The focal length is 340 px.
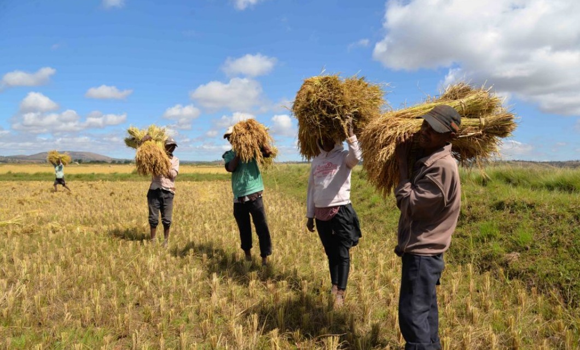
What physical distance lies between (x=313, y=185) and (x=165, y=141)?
11.9ft

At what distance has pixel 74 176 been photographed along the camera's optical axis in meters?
28.1

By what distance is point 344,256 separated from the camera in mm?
3617

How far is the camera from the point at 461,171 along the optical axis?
3.70 metres

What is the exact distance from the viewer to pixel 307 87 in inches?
138

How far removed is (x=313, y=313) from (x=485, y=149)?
7.53 feet

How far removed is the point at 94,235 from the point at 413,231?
6618 mm

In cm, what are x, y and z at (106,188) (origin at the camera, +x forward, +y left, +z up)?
(1811, 972, -74)

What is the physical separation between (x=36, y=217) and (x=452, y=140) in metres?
10.2

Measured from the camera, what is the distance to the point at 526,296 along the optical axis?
12.2 ft

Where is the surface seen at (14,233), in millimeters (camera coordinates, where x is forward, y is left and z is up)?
(7078, 5719, -1221)

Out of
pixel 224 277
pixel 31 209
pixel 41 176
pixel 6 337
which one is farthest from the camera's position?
pixel 41 176

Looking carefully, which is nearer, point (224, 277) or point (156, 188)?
point (224, 277)

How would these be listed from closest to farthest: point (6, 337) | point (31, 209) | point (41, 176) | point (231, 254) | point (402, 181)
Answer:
point (402, 181) → point (6, 337) → point (231, 254) → point (31, 209) → point (41, 176)

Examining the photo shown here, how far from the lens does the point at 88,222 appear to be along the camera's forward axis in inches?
336

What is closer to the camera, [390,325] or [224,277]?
[390,325]

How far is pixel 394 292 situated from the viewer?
4.05 metres

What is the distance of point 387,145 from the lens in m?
2.66

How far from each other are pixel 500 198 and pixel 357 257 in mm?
2929

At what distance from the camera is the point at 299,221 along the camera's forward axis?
8336 millimetres

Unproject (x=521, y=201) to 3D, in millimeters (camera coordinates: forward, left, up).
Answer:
(5578, -3791, -434)

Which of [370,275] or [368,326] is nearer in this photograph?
[368,326]

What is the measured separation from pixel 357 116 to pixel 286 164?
115 inches
